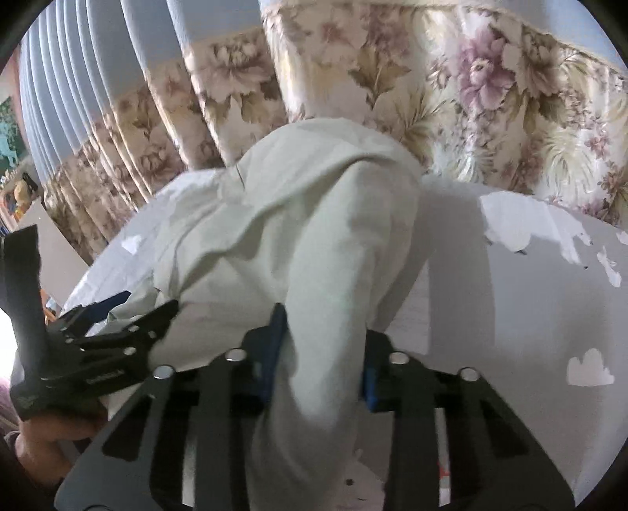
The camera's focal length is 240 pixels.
Input: How far away does the spot at pixel column 107, row 247 sit from the point where this was shot, in mm? Leave out the unit.
Output: 347
Input: Can you tell me whether the spot at pixel column 214, row 111 or the spot at pixel column 424, row 227 is closer to the camera?
Output: spot at pixel column 424, row 227
Input: i need the depth for the spot at pixel column 448, row 90
(Unit: mm) Leave out the unit.
Output: 254
Input: What's the z-distance of the spot at pixel column 120, row 244 from the camera, in mm? Leave out the unit.
Output: 338
Input: Depth reading at the spot at pixel column 223, row 363, in mm? Leave out the unit.
Output: 71
